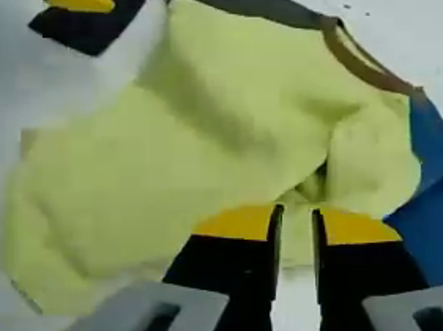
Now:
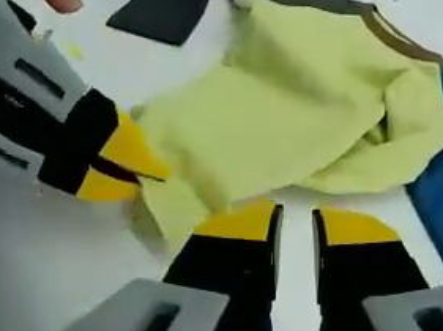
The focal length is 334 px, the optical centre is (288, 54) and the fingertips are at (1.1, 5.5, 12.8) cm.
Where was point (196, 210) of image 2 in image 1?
[73, 280]
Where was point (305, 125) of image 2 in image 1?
[222, 168]
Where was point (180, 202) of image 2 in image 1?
[54, 271]
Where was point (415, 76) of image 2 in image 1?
[377, 111]
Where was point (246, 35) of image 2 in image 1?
[166, 49]
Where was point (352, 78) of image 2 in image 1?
[295, 109]
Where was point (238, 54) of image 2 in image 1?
[154, 72]
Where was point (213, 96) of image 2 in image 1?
[118, 123]
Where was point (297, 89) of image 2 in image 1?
[221, 120]
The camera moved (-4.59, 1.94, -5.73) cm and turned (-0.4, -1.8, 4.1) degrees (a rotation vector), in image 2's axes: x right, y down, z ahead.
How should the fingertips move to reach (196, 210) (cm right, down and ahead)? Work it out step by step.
Match in image 1: (73, 280)
Lens distortion: too large to triangulate
Depth by eye ~ 17.8 cm
Right of the camera ~ -5.5 cm
Down from the camera ~ 9.3 cm
From the fingertips = (right, down, depth) - fingertips = (-5.5, 9.3, 17.8) - (1.1, 5.5, 12.8) = (-6.6, 3.8, 5.0) cm
Would the fingertips close on that exact spot? no
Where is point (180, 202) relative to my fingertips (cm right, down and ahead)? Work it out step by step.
Match in image 1: (54, 271)
Lens distortion: too large to triangulate
Depth by eye ~ 17.6 cm
Right of the camera ~ -6.4 cm
Down from the camera ~ 8.8 cm
From the fingertips = (right, down, depth) - fingertips = (-6.4, 8.8, 17.6) - (1.1, 5.5, 12.8) = (-7.5, 3.3, 4.8) cm
Would the fingertips close on that exact spot? no
